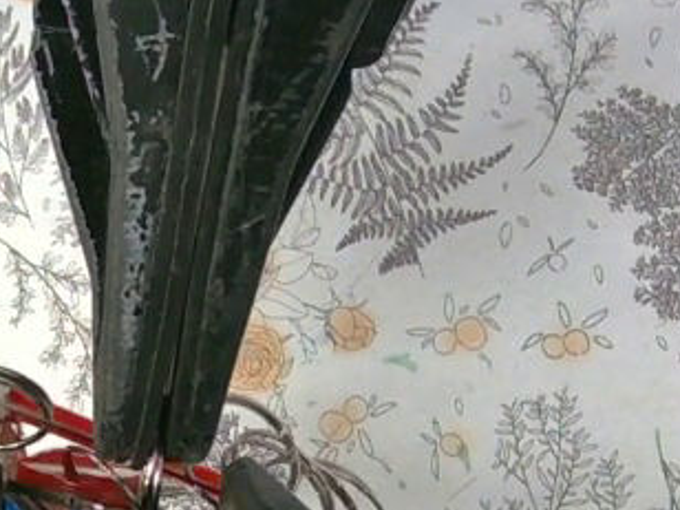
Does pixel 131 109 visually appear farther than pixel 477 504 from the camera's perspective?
No

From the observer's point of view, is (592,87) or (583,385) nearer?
(583,385)

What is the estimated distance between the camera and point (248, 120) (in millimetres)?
114

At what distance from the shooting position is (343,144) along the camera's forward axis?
40.7 cm

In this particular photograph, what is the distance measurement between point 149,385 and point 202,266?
17 millimetres

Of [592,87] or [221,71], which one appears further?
[592,87]

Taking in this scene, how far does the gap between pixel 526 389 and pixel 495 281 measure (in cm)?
4.3

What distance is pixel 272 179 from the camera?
11.6cm

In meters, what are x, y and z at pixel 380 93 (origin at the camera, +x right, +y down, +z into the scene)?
(0.014, -0.065, 0.414)

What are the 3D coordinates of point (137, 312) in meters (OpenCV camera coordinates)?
(-0.025, 0.007, 0.116)

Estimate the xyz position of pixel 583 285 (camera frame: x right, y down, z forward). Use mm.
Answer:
(87, 13, 383)

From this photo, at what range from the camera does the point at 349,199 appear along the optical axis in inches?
15.69

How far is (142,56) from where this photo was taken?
0.364 ft

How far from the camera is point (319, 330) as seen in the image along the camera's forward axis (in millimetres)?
380

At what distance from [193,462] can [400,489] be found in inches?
9.63

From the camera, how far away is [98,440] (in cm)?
12.1

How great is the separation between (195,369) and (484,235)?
282 mm

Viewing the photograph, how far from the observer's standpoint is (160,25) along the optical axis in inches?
4.35

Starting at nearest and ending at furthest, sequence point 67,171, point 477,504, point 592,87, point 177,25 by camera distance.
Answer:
1. point 177,25
2. point 67,171
3. point 477,504
4. point 592,87

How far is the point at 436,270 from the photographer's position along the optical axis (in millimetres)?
387

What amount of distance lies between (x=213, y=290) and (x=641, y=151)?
0.31 m

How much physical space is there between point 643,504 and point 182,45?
0.962 ft

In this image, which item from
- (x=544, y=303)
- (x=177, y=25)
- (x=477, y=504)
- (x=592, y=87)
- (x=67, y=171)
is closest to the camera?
(x=177, y=25)
